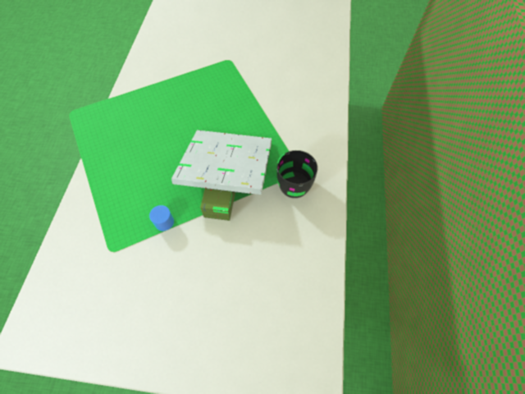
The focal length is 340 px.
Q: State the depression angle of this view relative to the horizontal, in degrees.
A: 62°.
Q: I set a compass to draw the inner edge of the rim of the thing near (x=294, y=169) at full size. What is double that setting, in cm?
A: 6.5 centimetres.
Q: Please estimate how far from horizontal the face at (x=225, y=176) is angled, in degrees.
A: 21°.
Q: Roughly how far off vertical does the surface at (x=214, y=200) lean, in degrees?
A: 90°.
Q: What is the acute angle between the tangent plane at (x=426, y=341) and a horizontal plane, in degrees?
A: 90°.
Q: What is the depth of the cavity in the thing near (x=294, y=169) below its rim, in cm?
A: 5.9 centimetres.
